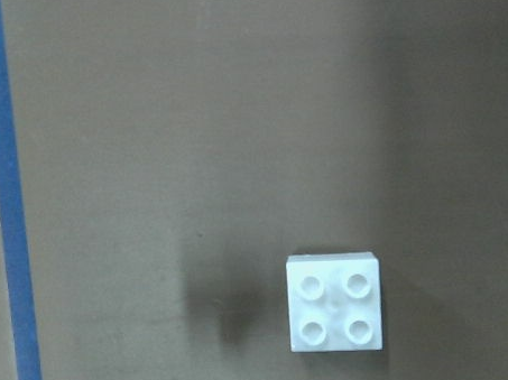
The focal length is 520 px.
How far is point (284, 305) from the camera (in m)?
0.200
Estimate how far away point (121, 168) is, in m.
0.198
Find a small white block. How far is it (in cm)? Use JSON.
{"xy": [333, 288], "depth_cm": 17.8}
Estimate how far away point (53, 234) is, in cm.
20.2
